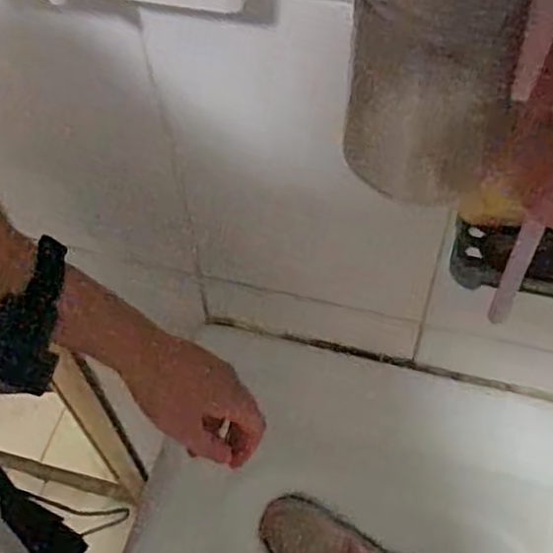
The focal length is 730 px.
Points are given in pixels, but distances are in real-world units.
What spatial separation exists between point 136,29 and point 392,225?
0.22 m

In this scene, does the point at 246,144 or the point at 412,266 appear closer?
the point at 246,144

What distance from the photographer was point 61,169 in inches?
21.91

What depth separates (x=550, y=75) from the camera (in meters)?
0.30

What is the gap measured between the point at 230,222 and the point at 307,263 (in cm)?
7.2

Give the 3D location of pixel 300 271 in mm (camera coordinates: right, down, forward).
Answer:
(20, -4, 597)

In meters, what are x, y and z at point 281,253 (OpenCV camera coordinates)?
(0.004, -0.018, 0.586)

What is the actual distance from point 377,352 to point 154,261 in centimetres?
21.4

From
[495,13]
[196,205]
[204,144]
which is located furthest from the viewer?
[196,205]

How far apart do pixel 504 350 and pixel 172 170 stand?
0.31m

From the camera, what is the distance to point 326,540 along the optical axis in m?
0.67

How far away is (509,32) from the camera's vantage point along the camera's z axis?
11.18 inches

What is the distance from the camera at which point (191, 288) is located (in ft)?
2.13

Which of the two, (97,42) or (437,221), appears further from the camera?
(437,221)

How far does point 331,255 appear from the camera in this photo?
1.883ft

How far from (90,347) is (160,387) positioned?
0.196ft

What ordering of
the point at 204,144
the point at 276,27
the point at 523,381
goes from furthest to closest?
the point at 523,381 > the point at 204,144 > the point at 276,27

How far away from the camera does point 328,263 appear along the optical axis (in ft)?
1.91

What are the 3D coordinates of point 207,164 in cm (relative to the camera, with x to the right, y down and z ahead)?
(-4.9, -8.0, 51.9)

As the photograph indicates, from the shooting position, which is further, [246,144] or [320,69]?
[246,144]

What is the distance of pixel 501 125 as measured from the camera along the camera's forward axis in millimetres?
326

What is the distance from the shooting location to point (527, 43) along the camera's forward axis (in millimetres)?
286
